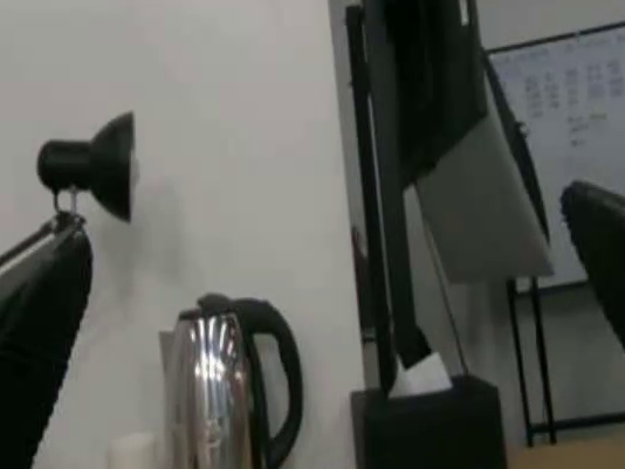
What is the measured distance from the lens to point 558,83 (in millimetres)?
2714

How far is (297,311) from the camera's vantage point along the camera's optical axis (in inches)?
37.33

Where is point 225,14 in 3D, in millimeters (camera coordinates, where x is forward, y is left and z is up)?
(973, 154, 293)

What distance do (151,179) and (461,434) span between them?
577 mm

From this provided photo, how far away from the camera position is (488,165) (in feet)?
6.258

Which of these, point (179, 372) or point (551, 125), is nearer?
point (179, 372)

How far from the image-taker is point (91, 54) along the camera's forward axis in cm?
97.0

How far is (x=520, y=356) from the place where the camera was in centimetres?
287.4

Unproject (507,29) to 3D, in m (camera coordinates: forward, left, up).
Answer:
(2.965, -1.019, 0.809)

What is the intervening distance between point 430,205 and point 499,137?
1.281 ft

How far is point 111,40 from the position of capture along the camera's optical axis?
0.971 m

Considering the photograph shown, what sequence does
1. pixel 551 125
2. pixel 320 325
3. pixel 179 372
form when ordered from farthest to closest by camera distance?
pixel 551 125
pixel 320 325
pixel 179 372

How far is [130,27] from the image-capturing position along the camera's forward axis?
972 millimetres

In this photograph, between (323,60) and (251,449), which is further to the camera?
(323,60)

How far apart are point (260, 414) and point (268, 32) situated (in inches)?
19.03

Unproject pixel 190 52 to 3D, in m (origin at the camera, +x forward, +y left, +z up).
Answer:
(0.971, 0.216, 0.242)

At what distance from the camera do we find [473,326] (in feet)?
10.041

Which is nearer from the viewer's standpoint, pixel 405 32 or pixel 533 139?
pixel 405 32

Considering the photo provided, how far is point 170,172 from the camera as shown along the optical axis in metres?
0.961

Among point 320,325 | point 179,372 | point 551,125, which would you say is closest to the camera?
point 179,372

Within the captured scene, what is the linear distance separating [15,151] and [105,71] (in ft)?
0.630

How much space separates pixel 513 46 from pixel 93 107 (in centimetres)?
233.4

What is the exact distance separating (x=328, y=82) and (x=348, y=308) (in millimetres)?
290
